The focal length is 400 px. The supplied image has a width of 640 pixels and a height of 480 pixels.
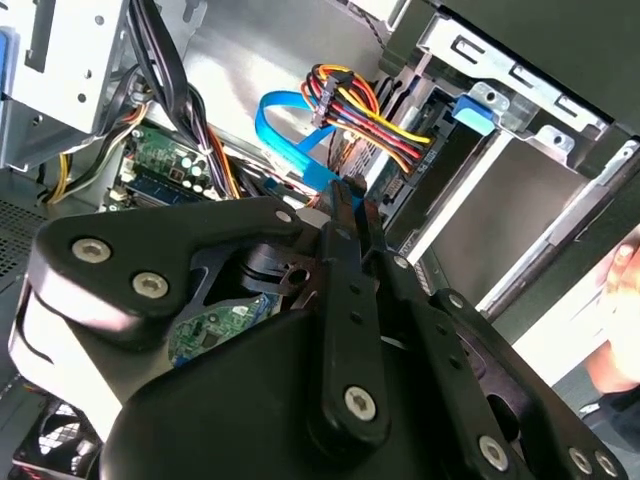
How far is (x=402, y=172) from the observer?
17.3 cm

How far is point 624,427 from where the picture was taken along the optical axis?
0.571m

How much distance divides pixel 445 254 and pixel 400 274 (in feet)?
0.592

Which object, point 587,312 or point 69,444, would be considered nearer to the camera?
point 69,444

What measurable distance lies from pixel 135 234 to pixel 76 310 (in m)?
0.020

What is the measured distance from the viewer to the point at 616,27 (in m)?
0.129

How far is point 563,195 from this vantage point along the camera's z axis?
7.76 inches

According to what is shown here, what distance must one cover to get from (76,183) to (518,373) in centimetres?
33.6

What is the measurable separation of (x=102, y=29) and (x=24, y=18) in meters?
0.027

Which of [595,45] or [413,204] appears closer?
[595,45]

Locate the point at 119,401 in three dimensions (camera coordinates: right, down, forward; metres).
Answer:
(-0.032, 0.026, 0.062)

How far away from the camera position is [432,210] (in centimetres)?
18.7

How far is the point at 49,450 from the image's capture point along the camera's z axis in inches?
11.95

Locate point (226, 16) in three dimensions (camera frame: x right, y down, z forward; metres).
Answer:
(-0.066, -0.158, 0.282)

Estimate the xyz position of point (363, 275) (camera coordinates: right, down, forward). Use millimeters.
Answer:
(12, 10, 104)

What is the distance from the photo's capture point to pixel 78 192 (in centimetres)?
34.0

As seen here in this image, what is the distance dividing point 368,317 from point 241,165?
21.0cm

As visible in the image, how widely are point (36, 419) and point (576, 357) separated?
53.3 cm

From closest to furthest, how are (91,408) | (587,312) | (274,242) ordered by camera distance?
1. (91,408)
2. (274,242)
3. (587,312)

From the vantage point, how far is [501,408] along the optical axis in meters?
0.102

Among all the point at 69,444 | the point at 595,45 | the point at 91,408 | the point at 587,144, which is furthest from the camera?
the point at 69,444

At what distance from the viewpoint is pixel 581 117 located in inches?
5.83

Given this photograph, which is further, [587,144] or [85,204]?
[85,204]
